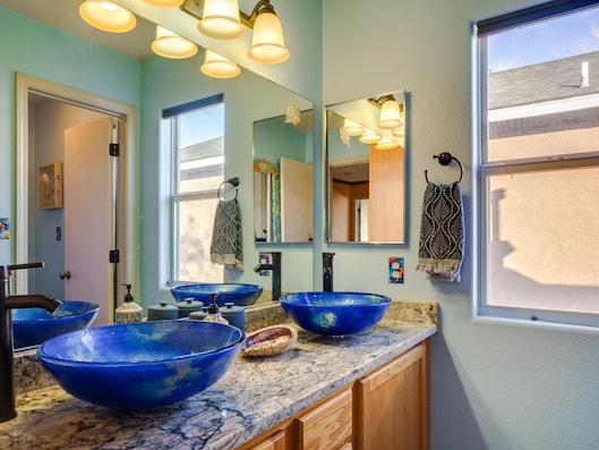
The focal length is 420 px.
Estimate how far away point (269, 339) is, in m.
1.416
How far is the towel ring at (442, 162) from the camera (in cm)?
188.9
